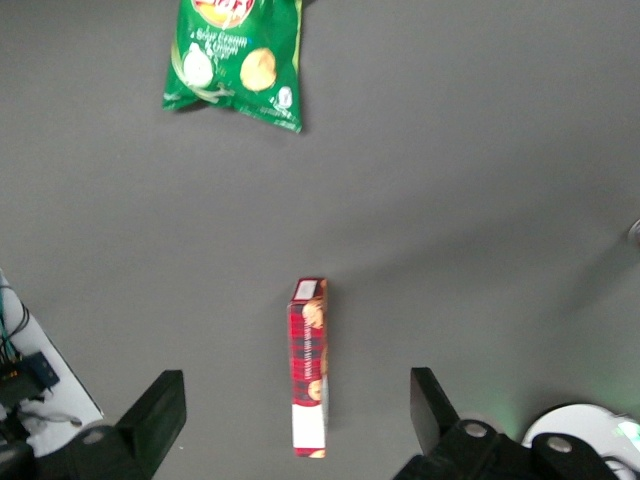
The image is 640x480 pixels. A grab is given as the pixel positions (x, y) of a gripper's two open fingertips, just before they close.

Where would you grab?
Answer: [[286, 370], [329, 371]]

